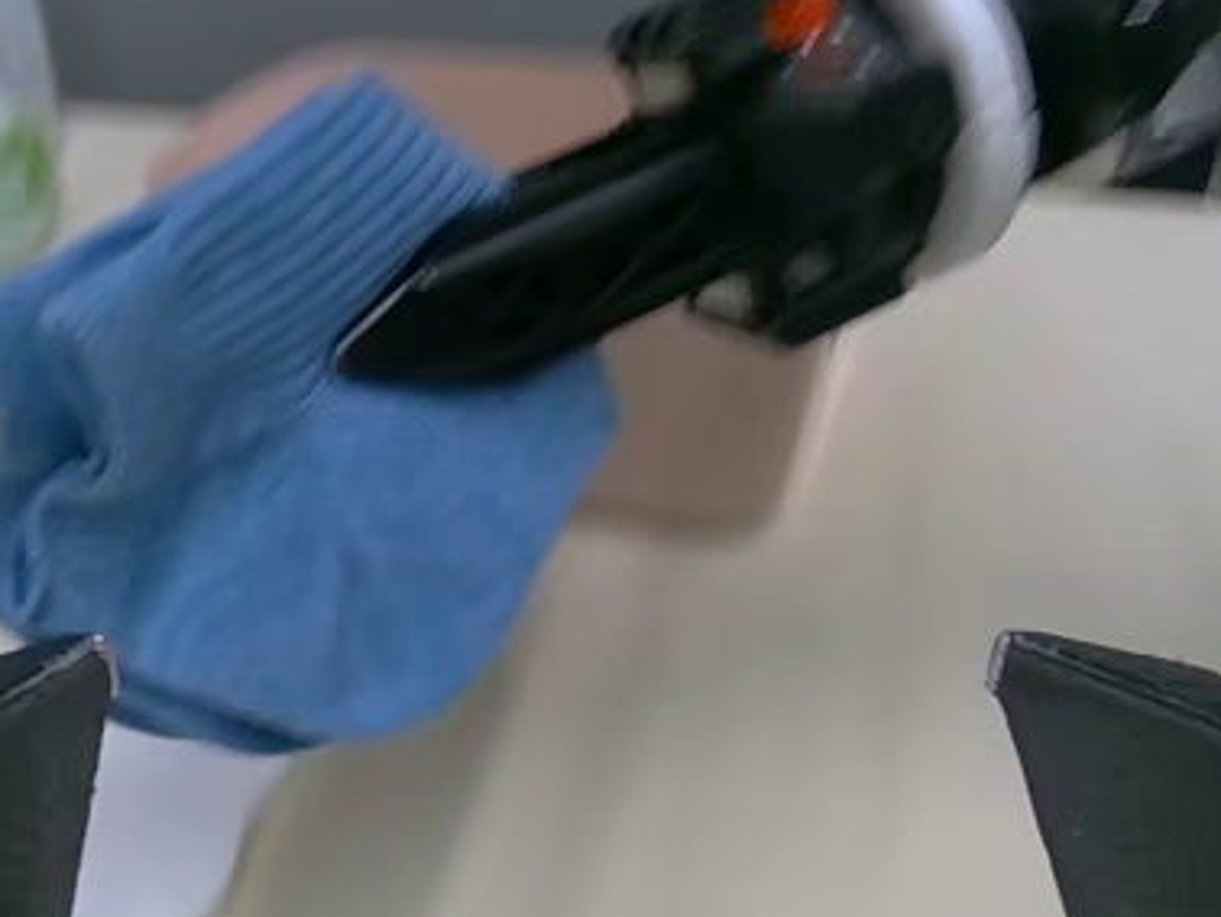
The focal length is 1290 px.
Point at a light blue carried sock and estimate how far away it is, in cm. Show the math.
Position in the image: (299, 549)
Opposite edges: (123, 222), (417, 722)
Size in pixels = sqrt((417 - 123)**2 + (722 - 222)**2) = 580 px
True size ~ 9.1 cm
Distance = focal length * true size / size in pixels = 1290 * 9.1 / 580 = 20.2 cm
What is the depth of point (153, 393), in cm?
19.3
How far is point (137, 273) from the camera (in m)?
0.18
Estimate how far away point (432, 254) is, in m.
0.21
